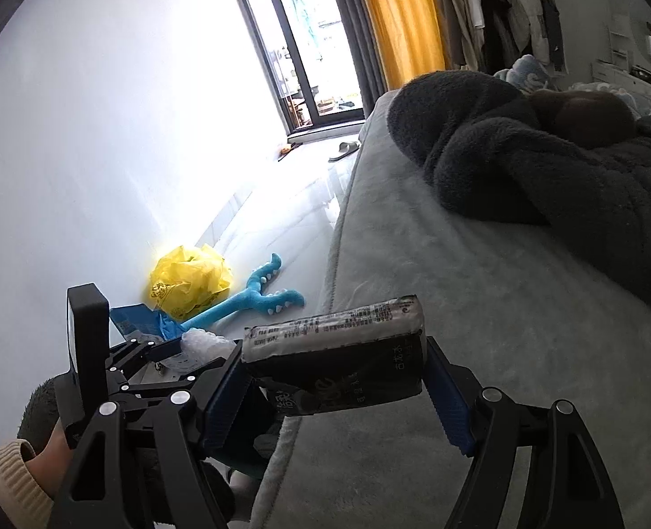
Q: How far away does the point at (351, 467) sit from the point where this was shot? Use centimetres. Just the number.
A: 14.7
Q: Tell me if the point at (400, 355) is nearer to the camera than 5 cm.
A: no
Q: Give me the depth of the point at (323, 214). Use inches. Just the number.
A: 48.5
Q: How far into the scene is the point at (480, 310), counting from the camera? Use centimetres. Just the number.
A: 20.7
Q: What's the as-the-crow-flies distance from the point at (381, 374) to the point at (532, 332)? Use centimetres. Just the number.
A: 17.2
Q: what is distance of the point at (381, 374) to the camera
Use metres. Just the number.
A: 0.099
